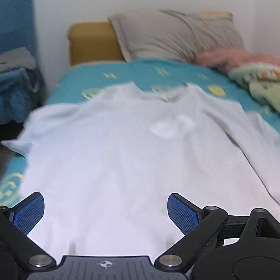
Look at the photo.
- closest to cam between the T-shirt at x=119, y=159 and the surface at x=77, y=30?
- The T-shirt at x=119, y=159.
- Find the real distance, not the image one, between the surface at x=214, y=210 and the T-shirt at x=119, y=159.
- Approximately 24.7 cm.
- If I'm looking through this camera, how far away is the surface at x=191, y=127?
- Approximately 42.5 cm.
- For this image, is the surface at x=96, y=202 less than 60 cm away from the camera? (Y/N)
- Y.
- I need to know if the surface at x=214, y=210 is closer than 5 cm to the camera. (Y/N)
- N.
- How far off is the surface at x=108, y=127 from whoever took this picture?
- Approximately 41.9 cm.
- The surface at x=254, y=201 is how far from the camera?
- Approximately 28.0 cm.
